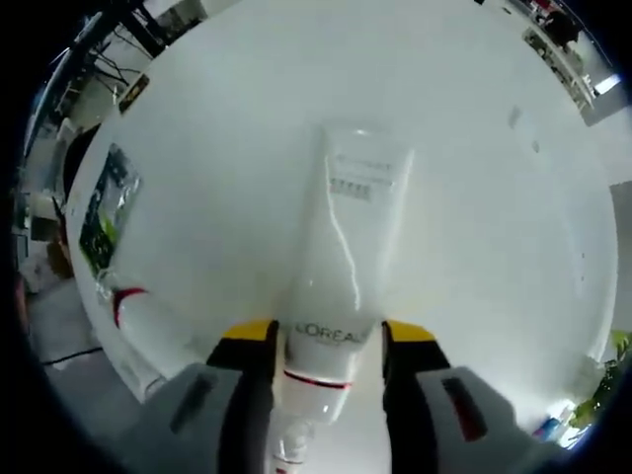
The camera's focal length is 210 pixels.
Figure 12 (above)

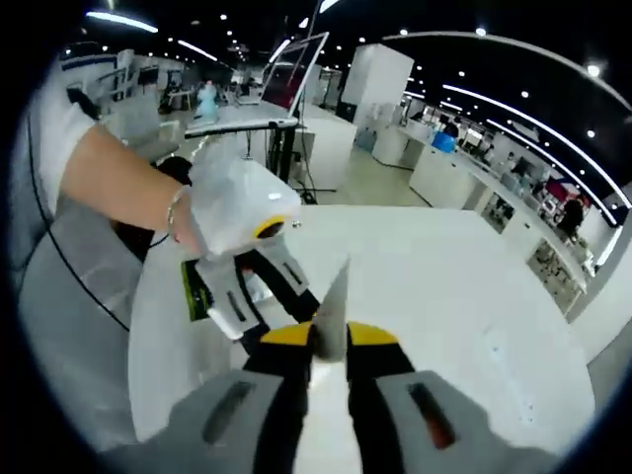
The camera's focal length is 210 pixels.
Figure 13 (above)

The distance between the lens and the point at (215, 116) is 375 millimetres.
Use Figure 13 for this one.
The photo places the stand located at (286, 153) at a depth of 691 millimetres.
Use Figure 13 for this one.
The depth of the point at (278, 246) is 197 millimetres.
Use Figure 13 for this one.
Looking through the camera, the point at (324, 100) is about 4770 millimetres away.
